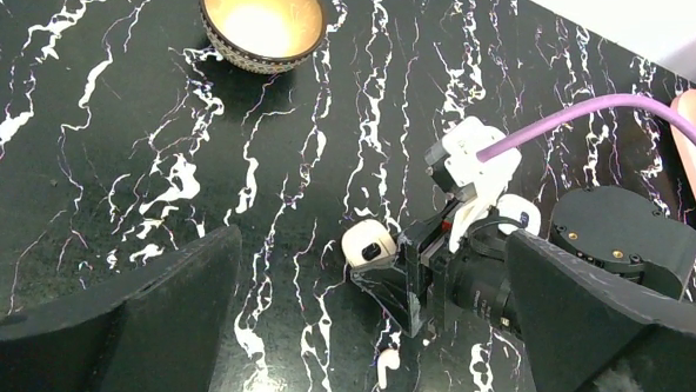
Q: How far forward until the jaws are level with the earbud at (x=388, y=365) in inches?
A: About 1.9 inches along the axis.
Q: Could you work out how far sideways the hand must move to line up with the earbud at (x=388, y=365) in inches?
A: About 0.4 inches right, I think.
